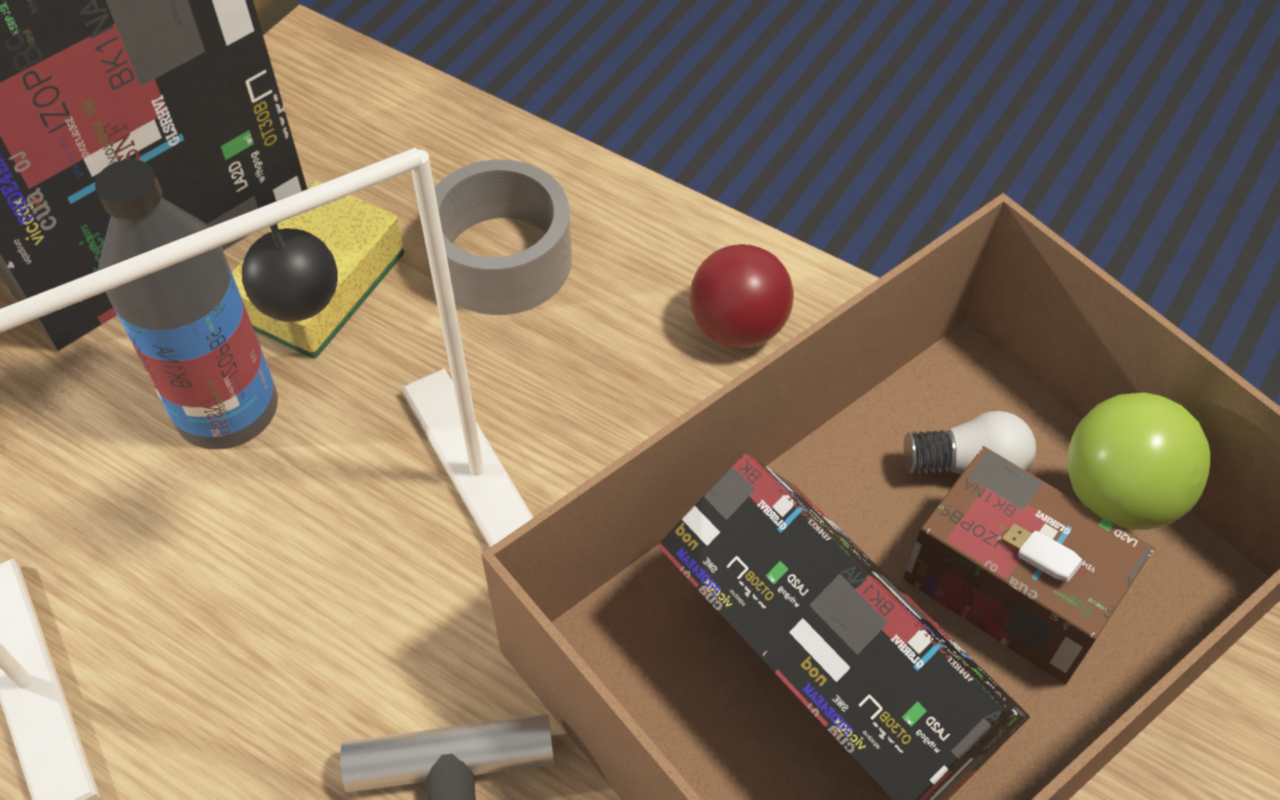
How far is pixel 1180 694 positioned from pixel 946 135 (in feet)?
4.640

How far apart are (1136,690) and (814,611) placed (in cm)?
21.5

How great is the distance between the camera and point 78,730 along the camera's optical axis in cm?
75.4

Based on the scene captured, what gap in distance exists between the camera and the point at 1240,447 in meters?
0.765

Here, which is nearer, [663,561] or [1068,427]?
[663,561]

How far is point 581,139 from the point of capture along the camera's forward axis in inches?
39.62

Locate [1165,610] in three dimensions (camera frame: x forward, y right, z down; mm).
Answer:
(792, 303, 121)

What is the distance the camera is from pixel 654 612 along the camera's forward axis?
0.791 metres

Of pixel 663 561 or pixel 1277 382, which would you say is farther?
pixel 1277 382

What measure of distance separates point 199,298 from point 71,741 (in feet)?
0.813

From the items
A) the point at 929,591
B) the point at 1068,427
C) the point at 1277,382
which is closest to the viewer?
the point at 929,591

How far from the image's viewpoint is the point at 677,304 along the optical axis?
92.1 cm

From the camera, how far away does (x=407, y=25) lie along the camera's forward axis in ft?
7.185

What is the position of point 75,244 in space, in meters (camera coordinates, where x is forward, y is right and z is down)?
(0.851, -0.350, -0.096)

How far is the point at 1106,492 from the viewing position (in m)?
0.737

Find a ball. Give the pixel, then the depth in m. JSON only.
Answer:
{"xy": [290, 275], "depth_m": 0.607}

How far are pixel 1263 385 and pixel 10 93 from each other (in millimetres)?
1572

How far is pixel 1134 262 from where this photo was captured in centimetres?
191.8
